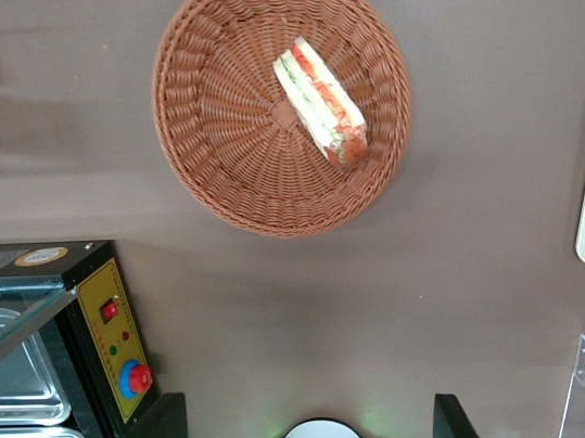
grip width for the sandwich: 5 centimeters.
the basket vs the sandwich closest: The sandwich.
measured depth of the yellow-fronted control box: 61 centimeters.
